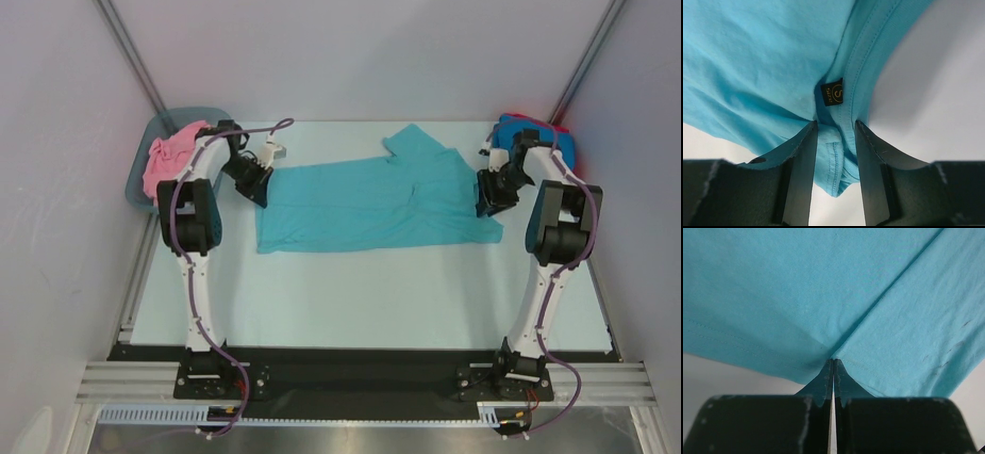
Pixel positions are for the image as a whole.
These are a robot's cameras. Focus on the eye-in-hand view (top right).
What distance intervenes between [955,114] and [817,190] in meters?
0.18

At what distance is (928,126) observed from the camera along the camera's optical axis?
0.14 m

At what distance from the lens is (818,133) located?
0.15 meters

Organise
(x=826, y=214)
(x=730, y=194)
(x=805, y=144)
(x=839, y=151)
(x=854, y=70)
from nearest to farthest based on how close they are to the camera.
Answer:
(x=730, y=194), (x=805, y=144), (x=854, y=70), (x=839, y=151), (x=826, y=214)

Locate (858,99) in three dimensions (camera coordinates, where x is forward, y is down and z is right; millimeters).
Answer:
(136, -2, 7)

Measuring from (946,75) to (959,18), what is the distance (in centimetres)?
3.3

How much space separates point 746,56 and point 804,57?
0.04 metres

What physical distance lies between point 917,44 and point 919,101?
40 millimetres

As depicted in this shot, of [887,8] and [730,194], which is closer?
[730,194]

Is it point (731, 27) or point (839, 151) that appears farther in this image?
point (839, 151)

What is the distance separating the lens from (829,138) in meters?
0.16

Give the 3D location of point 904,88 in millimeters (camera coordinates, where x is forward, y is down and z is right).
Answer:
(131, -10, 39)

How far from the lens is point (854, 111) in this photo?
0.14 m

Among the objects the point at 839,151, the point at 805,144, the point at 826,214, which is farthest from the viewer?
the point at 826,214

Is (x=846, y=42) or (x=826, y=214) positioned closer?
(x=846, y=42)

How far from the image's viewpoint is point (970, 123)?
0.13m

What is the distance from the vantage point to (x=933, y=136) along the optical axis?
146 millimetres

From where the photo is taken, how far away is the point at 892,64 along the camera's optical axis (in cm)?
12.3

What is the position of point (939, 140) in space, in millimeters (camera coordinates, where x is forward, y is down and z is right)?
(146, 31, 70)

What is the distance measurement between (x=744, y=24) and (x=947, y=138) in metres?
0.16

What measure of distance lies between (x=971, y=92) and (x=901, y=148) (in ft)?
0.23

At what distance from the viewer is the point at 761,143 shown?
16.8cm

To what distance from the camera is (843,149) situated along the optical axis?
165 mm
